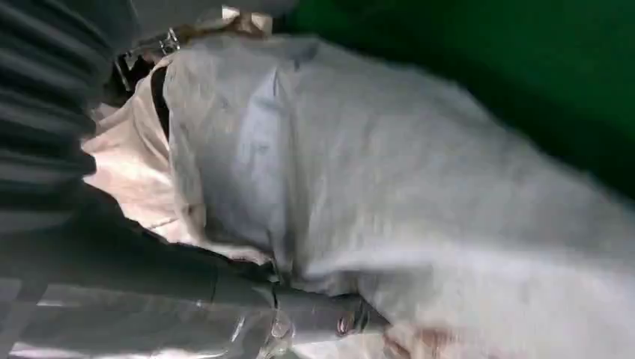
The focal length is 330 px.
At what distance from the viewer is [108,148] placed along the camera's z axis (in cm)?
71.1

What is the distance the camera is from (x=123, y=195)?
733mm

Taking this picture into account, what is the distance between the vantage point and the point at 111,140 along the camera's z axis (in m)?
0.71

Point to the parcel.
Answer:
[374, 186]
